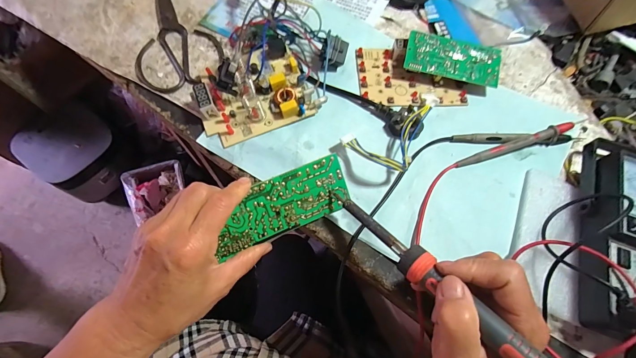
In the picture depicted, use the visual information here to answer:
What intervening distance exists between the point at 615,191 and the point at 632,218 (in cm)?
2.5

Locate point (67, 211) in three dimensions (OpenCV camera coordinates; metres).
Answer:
(-0.948, 0.121, 1.134)

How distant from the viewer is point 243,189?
258 millimetres

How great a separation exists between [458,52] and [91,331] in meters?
0.440

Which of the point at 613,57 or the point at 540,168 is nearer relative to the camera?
the point at 540,168

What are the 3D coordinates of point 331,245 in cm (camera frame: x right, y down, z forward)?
(1.3, 6.5, 29.4)

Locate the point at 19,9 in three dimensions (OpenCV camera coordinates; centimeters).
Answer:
(-40.6, -23.1, 40.8)

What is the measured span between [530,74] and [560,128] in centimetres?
9.0

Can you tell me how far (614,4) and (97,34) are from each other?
0.627 m

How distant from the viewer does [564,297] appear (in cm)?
26.9

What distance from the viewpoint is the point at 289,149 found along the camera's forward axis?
12.83 inches

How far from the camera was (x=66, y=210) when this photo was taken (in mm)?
1131

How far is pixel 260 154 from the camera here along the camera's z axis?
12.77 inches

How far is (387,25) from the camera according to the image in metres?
0.402

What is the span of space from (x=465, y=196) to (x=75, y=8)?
1.796 ft

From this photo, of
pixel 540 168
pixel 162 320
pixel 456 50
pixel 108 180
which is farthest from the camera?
pixel 108 180

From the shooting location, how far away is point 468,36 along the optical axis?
39.3 cm

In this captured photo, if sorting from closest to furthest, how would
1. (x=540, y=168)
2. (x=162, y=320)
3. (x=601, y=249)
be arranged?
(x=162, y=320)
(x=601, y=249)
(x=540, y=168)

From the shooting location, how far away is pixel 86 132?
998mm

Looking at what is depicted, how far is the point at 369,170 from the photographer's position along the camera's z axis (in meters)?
0.321

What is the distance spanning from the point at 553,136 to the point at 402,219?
0.185 meters

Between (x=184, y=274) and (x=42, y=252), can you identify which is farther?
(x=42, y=252)

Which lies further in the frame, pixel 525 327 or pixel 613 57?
pixel 613 57
